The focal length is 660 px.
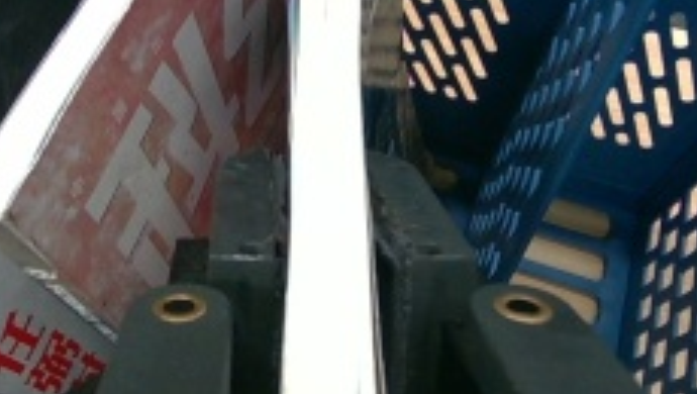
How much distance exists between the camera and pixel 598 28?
0.589ft

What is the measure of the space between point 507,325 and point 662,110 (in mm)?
268

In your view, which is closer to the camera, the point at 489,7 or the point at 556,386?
the point at 556,386

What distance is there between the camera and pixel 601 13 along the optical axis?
184 millimetres

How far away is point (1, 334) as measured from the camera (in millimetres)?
178

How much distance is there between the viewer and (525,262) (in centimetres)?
35.6

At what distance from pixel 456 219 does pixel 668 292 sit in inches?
4.00

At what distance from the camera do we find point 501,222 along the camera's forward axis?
0.797 ft

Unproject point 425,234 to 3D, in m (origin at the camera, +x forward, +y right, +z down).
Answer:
(0.081, 0.009, 0.004)

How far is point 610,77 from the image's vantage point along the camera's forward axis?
15.4 cm

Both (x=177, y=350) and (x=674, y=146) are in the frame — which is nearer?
(x=177, y=350)

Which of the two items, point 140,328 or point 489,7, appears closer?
point 140,328

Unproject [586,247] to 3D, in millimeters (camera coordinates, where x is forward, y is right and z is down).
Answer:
(363, 121, 25)

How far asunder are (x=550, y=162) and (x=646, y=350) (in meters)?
0.158

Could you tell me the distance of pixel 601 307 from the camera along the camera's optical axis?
0.348 meters

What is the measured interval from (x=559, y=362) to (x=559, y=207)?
32.1 centimetres

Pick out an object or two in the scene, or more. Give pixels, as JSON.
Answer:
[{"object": "magazine", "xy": [328, 101]}]

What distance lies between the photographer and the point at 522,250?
19.9cm
